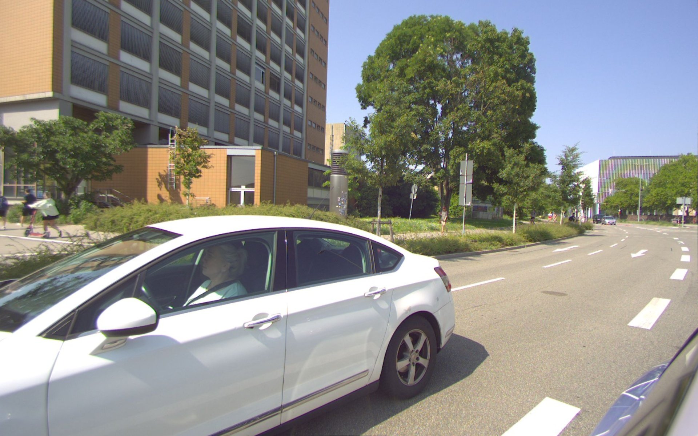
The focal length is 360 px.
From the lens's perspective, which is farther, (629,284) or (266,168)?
(266,168)

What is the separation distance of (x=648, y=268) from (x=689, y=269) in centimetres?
105

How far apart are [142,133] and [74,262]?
3133cm

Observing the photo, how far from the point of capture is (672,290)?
738cm

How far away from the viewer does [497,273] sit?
936cm

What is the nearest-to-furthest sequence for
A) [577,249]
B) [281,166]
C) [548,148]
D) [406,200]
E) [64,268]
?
[64,268], [577,249], [281,166], [548,148], [406,200]

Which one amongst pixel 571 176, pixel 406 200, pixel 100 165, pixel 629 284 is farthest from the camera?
pixel 406 200

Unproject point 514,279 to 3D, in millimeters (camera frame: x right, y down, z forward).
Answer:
(3988, 1489, 8453)

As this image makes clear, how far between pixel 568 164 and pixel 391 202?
1847 cm

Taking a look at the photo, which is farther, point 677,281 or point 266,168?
point 266,168

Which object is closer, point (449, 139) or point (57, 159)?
point (57, 159)

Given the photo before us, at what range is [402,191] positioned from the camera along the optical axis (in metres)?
42.4

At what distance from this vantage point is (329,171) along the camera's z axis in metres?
23.1

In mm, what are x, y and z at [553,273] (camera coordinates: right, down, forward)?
(5587, 1515, 9616)

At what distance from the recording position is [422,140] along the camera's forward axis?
32.9 m

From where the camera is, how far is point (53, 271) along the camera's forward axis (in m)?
2.68

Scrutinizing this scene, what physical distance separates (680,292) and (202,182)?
78.5 ft

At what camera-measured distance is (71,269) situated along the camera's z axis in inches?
107

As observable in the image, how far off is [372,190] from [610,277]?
99.3 ft

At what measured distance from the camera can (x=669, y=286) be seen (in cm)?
779

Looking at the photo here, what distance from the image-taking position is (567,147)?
93.4 ft

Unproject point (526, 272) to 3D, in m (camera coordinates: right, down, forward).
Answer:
(4.81, 1.48, 9.53)

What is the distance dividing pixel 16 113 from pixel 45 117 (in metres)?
3.00
